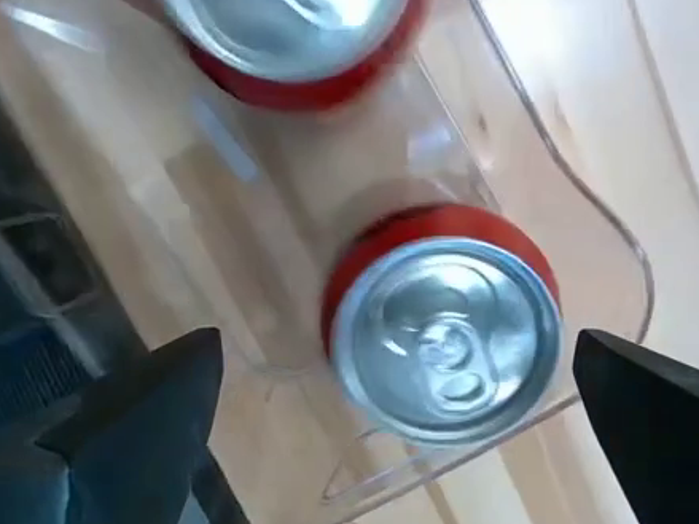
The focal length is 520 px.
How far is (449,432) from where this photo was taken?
126 millimetres

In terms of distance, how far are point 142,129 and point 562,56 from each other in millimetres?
191

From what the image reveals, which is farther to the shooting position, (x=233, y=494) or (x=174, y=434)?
(x=233, y=494)

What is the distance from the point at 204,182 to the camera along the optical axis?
0.798 ft

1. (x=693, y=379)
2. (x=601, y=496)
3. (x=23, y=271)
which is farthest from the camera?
(x=601, y=496)

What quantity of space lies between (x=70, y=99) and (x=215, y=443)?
18.4 cm

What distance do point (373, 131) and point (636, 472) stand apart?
0.18 meters

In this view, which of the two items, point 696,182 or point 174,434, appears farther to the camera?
point 696,182

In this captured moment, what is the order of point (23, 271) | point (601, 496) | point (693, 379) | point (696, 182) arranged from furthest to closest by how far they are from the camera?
1. point (601, 496)
2. point (696, 182)
3. point (23, 271)
4. point (693, 379)

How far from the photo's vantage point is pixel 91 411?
69mm

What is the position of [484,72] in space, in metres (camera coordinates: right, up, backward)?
(0.059, 0.083, -0.227)

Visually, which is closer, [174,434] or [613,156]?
[174,434]

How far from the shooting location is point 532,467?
0.27 m

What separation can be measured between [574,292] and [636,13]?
12.4cm

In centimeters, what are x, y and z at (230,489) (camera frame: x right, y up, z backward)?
(-6.5, -12.3, -28.0)

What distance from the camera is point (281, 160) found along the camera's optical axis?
0.24 metres

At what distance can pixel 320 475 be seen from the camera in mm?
276

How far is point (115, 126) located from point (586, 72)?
0.21 metres

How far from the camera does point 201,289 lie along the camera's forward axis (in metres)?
0.26

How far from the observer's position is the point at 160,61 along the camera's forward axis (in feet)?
0.76

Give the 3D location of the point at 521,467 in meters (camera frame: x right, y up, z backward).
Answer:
(0.090, -0.107, -0.270)

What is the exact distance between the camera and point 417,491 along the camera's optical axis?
275mm

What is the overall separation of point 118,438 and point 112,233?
205mm
